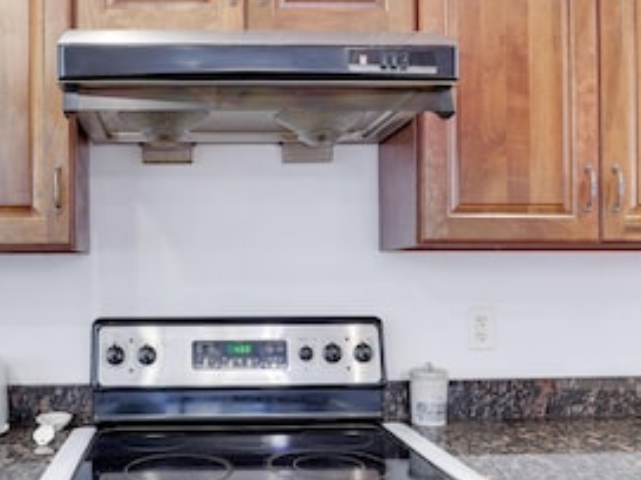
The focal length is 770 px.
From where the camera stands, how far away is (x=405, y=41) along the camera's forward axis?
149 centimetres

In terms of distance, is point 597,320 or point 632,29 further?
point 597,320

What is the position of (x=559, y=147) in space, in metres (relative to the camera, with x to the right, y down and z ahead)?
(0.52, -0.20, 1.81)

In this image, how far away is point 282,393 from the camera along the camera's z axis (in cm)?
190

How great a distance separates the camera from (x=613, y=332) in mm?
2182

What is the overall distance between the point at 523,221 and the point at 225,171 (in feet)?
2.39

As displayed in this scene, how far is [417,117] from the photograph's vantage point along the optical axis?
1.75 meters

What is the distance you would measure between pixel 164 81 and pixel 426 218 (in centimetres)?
66

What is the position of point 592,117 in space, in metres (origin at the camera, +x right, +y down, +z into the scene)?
(0.59, -0.27, 1.82)

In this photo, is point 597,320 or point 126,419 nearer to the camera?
point 126,419

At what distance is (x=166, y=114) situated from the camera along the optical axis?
1607 millimetres

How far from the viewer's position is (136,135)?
1791 millimetres

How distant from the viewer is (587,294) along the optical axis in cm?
217

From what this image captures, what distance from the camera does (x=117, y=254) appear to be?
1931mm

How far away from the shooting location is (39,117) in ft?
5.21

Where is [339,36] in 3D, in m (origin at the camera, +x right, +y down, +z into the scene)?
(0.03, -0.38, 1.49)

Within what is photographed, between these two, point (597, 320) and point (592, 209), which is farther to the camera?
point (597, 320)

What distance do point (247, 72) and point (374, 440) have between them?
90 centimetres

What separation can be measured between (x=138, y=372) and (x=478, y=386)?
2.91ft

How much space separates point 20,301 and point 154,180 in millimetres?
468

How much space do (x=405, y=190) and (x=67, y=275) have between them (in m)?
0.87
